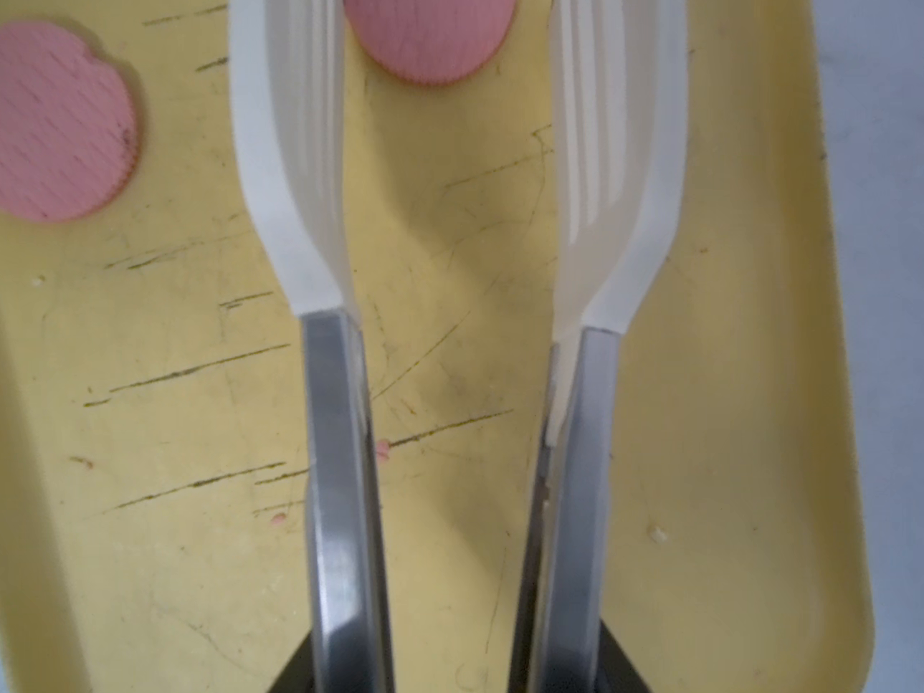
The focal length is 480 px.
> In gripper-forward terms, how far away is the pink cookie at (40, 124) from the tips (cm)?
About 5.9 cm along the axis.
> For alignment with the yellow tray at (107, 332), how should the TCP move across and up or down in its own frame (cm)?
Move 8.8 cm to the left and 3.9 cm up.
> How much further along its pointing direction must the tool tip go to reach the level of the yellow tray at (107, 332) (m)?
About 0.046 m along the axis.
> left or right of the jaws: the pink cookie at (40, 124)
Left for the pink cookie at (40, 124).
